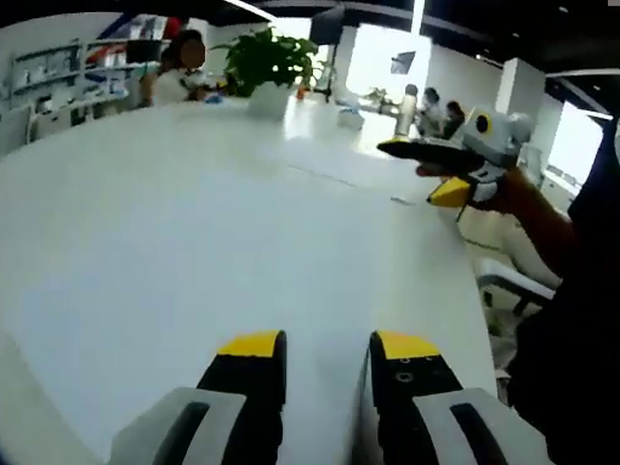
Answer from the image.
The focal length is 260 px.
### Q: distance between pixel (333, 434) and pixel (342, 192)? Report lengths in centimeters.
29.5 cm

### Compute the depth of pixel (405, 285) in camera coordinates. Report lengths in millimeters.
202 mm

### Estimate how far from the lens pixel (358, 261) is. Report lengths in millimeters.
220 mm

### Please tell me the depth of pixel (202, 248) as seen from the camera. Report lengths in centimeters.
20.1 cm

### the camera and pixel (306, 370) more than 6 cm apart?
yes

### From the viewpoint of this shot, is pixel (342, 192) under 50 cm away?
yes

